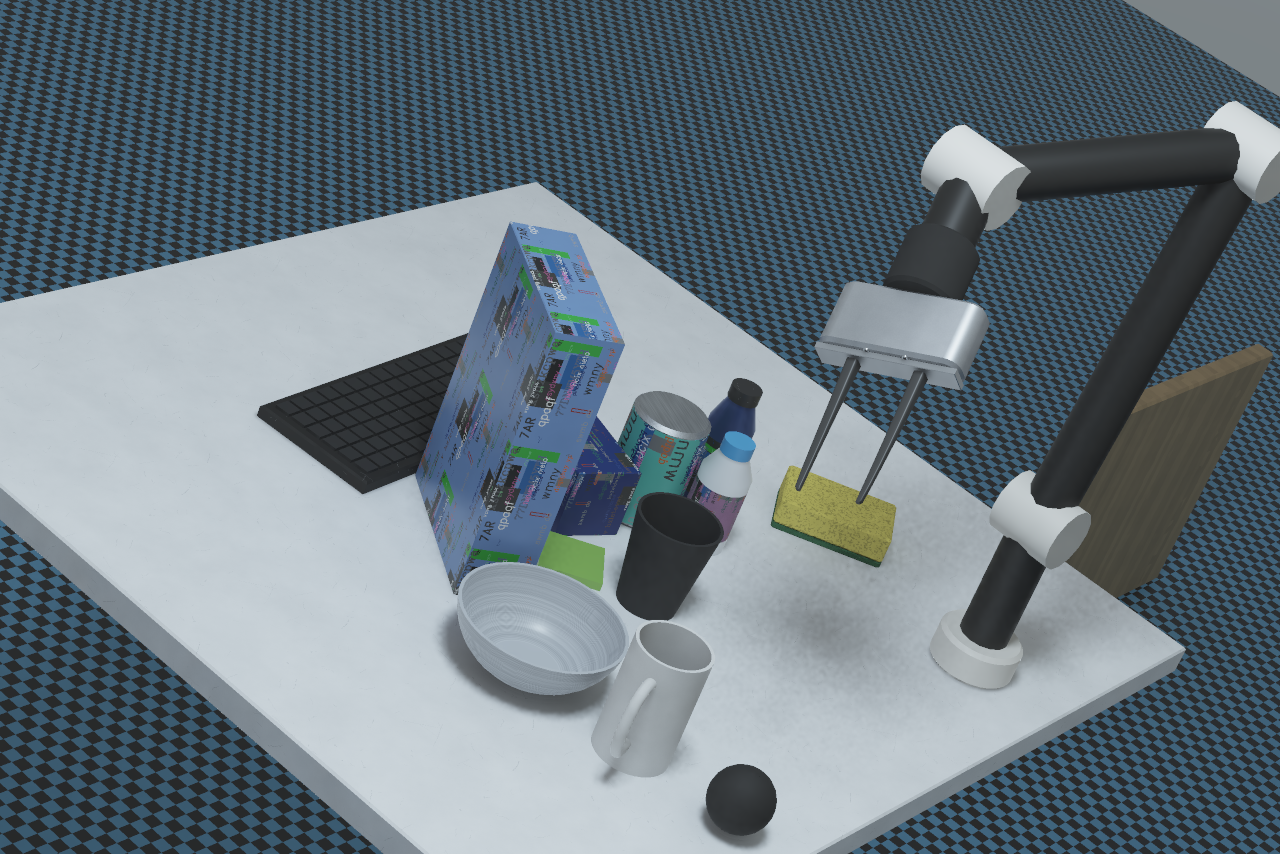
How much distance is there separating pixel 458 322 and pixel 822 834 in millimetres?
746

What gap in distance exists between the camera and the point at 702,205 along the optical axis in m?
5.625

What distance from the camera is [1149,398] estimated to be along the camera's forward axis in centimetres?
452.0

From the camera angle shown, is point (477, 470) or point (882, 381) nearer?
point (477, 470)

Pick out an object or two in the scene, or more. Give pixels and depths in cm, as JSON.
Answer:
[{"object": "sponge", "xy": [834, 517], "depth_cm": 291.1}, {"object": "tile", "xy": [574, 559], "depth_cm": 273.9}]

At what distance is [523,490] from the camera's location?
2596 mm

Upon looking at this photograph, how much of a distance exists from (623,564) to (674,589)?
53 mm

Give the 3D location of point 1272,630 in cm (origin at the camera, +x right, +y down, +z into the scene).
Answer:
(101.7, 32.7, 501.6)

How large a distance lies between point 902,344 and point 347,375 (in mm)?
625

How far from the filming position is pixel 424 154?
5.407m

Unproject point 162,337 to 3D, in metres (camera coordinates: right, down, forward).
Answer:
(-0.433, -0.081, 2.830)

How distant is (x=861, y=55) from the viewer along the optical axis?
256.73 inches

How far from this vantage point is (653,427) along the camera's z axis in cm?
278.1

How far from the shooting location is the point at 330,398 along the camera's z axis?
280.8 centimetres

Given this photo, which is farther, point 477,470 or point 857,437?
point 857,437

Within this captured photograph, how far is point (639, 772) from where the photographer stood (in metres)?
2.509

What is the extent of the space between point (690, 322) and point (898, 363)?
78.5cm

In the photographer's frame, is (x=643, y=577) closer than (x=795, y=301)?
Yes
